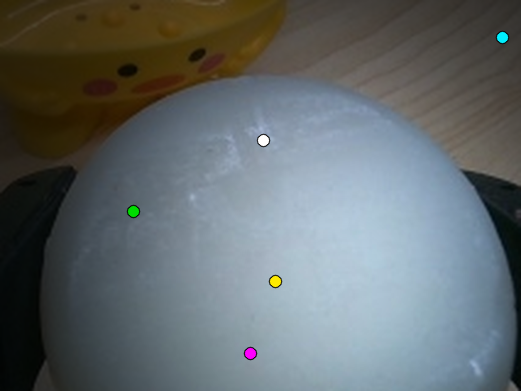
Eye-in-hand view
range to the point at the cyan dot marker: 26 centimeters.
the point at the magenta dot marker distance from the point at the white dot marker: 3 centimeters.
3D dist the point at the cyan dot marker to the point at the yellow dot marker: 24 centimeters.
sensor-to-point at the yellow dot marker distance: 7 centimeters.
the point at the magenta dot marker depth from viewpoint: 6 centimeters.
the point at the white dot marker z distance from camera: 7 centimeters.
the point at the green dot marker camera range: 7 centimeters.
